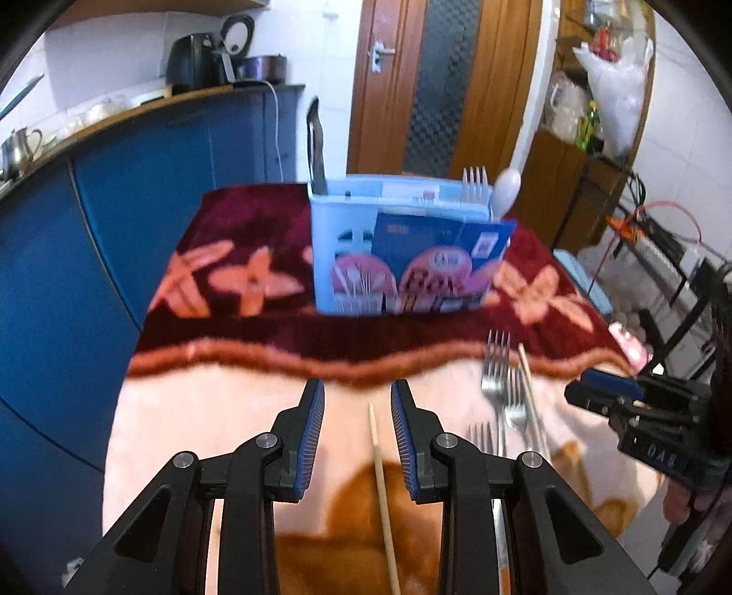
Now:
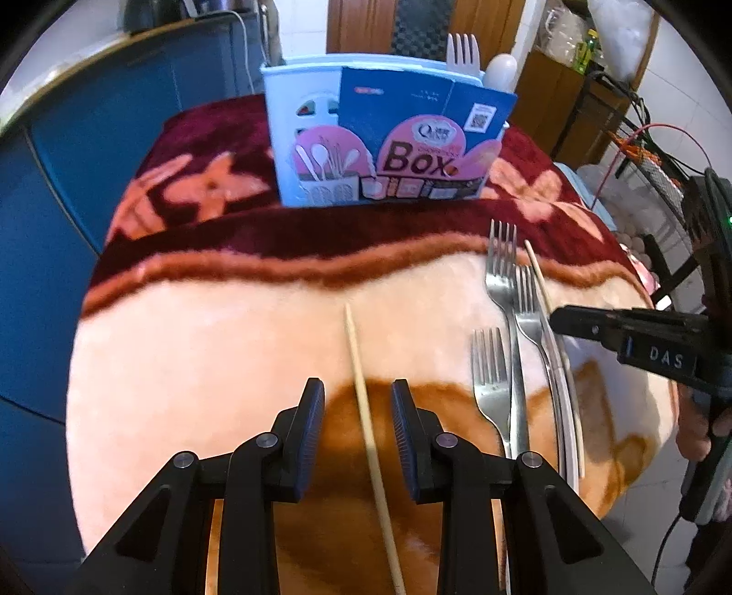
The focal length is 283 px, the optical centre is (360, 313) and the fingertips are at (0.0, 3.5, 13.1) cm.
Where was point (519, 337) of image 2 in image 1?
[506, 429]
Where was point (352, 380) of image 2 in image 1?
[372, 461]
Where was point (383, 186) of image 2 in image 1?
[402, 303]
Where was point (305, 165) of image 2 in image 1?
[340, 283]
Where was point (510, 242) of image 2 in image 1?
[504, 347]
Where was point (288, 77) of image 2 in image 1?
[333, 209]
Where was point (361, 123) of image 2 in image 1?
[389, 252]
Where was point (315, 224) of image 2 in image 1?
[346, 332]
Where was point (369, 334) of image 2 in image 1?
[386, 427]
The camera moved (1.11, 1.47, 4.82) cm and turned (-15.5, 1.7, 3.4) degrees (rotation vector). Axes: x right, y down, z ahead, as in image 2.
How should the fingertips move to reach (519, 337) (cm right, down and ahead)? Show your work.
In image 1: (506, 429)
Lens distortion: too large to triangulate
Depth by eye ≈ 16.4 cm
Right of the camera ≈ 10.5 cm
Down from the camera ≈ 1.6 cm
Offset = (right, down, depth) - fingertips = (10.5, 1.6, 16.4) - (0.0, 3.5, 13.1) = (10.5, -1.9, 3.3) cm
Is that point where the fingertips would close? no
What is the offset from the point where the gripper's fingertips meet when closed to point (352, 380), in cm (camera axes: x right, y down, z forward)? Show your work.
In image 1: (372, 461)
Lens distortion: too large to triangulate
Depth by eye ≈ 14.4 cm
Right of the camera = (x - centre x) × depth / focal length = (352 - 360) × 14.4 / 283 = -0.4 cm
Down from the camera = (y - centre y) × depth / focal length = (380 - 313) × 14.4 / 283 = 3.4 cm
Offset = (right, down, depth) - fingertips = (-0.4, 3.4, 14.4) - (0.0, 3.5, 13.1) = (-0.4, -0.1, 1.3) cm
Is that point where the fingertips would close? maybe
